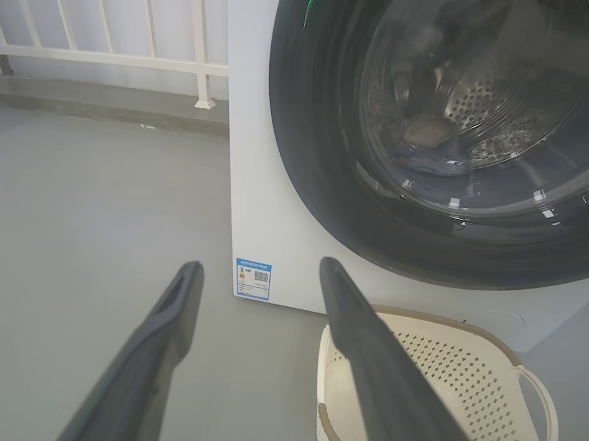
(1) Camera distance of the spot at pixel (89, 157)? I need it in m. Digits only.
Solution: 0.987
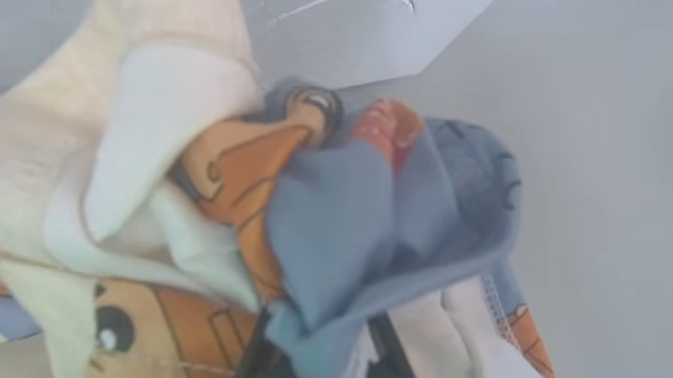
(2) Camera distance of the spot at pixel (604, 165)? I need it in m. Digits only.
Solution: 0.436
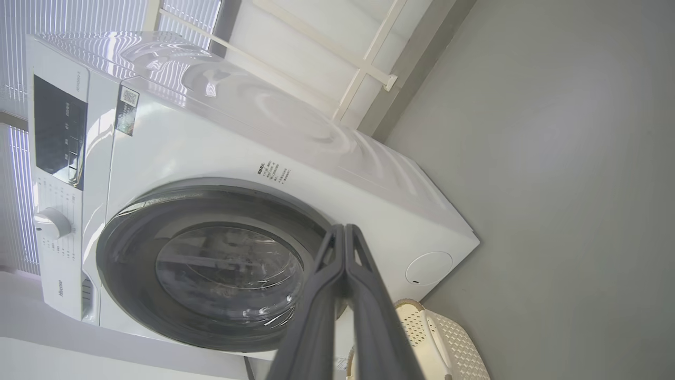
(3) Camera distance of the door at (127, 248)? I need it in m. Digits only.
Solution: 0.425
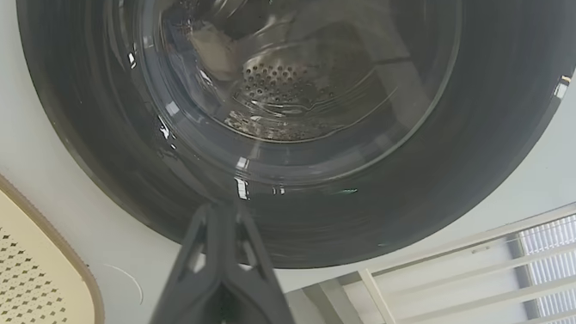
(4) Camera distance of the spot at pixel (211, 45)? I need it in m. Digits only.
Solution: 0.407
